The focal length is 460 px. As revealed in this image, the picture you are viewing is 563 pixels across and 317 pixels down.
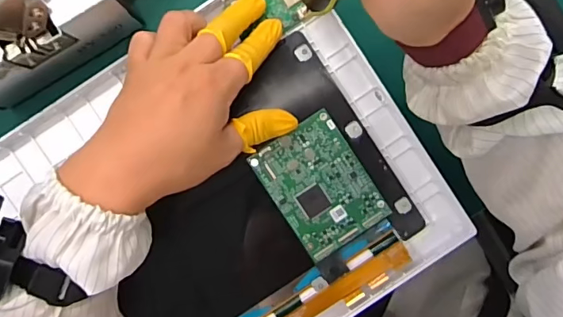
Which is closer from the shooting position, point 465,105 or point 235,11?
point 465,105

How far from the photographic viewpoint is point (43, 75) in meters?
0.344

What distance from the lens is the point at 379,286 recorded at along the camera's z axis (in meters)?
0.346

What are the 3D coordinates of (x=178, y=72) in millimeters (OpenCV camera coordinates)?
(-66, -55, 291)

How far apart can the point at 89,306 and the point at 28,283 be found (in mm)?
40

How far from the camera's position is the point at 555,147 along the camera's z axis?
0.891ft

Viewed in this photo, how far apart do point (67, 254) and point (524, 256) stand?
0.308 meters

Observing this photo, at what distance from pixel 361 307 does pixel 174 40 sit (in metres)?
0.237

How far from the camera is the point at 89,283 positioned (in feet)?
0.819

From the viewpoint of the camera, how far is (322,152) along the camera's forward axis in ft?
1.136

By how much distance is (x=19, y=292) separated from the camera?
10.49 inches

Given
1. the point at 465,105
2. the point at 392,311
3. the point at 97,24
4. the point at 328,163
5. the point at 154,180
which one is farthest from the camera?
the point at 392,311

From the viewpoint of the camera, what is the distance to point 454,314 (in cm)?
54.1

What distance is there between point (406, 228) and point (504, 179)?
89 mm

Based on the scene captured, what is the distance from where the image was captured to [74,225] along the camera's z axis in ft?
0.828

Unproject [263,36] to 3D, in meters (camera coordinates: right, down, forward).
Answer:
(-0.013, -0.088, 0.326)

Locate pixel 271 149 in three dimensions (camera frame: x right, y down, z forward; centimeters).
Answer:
(-0.7, -0.7, 34.5)

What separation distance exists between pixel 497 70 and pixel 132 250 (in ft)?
0.748

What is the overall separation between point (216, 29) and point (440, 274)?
1.356 ft

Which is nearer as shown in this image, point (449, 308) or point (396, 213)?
point (396, 213)

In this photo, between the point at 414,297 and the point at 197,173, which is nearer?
the point at 197,173

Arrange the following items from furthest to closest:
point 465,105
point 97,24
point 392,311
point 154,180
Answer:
point 392,311 > point 97,24 > point 154,180 > point 465,105

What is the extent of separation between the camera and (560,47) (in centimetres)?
28.6
